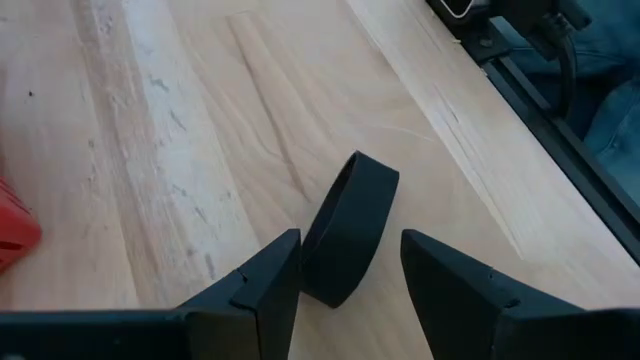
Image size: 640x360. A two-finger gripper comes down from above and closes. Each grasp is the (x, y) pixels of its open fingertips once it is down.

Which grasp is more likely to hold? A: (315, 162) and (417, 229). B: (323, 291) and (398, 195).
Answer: A

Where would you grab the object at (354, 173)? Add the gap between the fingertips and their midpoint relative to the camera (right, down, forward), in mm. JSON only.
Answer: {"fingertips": [[293, 206], [402, 256]], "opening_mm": 46, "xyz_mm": [9, 18, 125]}

